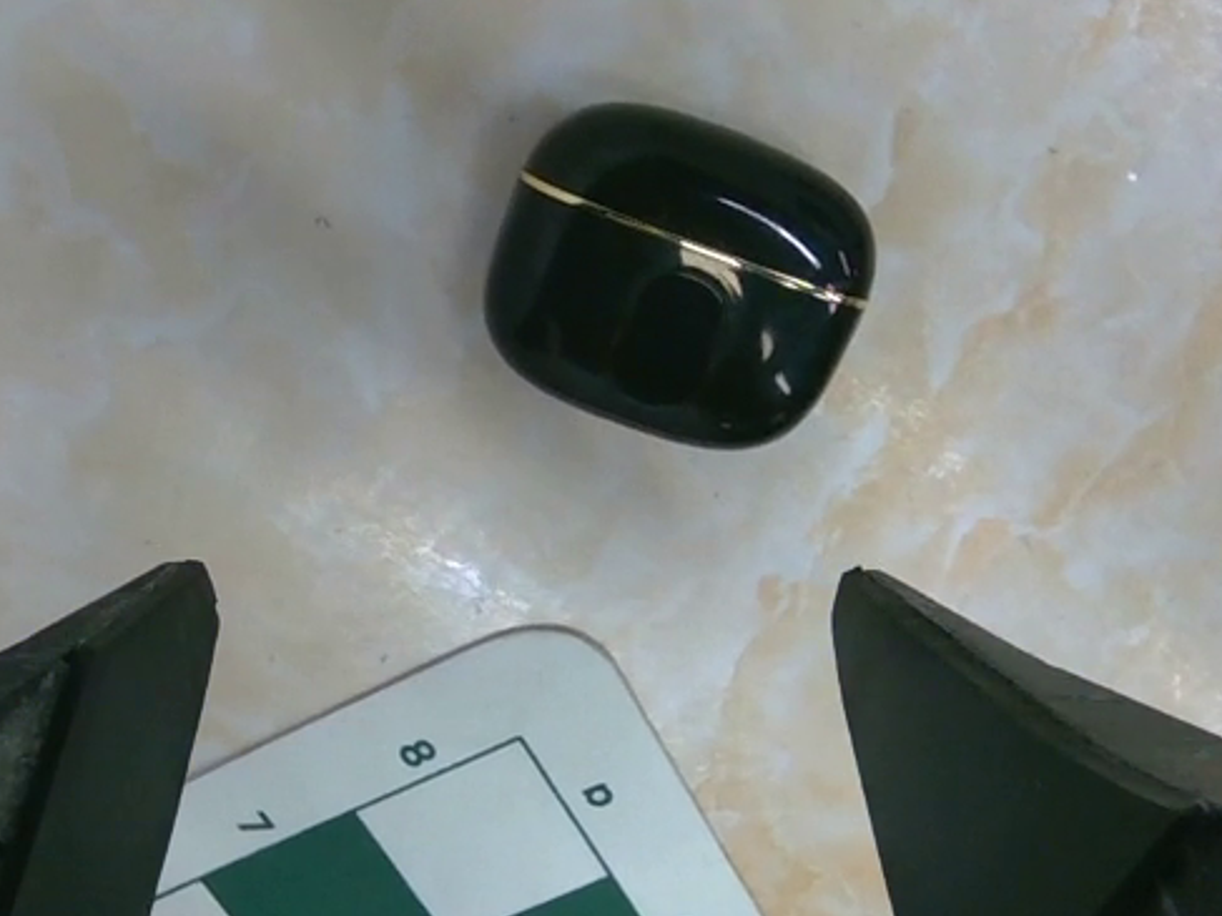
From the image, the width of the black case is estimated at 52 millimetres.
